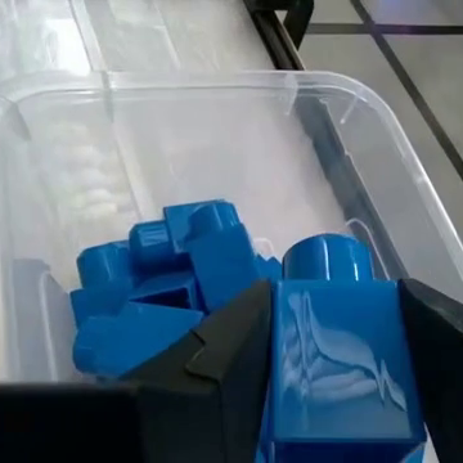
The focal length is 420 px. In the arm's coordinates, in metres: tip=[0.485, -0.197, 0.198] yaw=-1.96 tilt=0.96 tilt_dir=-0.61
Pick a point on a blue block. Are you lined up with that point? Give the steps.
Blue block: pixel (338, 354)
Where the gripper would land if lowered straight down: (330, 303)
Error right in the image ~ -0.004 m
Error up in the image ~ -0.017 m
Image right, in the arm's axes = (cos(yaw), sin(yaw)) = (cos(-1.96), sin(-1.96)) = (-0.379, -0.925)
Image up, in the arm's axes = (-sin(yaw), cos(yaw)) = (0.925, -0.379)
Move = error right * image right + error up * image up = -0.004 * (-0.379, -0.925) + (-0.017) * (0.925, -0.379) = (-0.014, 0.010) m
Target = tip + move = (0.485, -0.197) + (-0.014, 0.010) = (0.471, -0.187) m
Length of the move = sqrt((-0.014)**2 + 0.010**2) = 0.017 m
Lined up (within 0.02 m)? 0.017 < 0.02, so yes
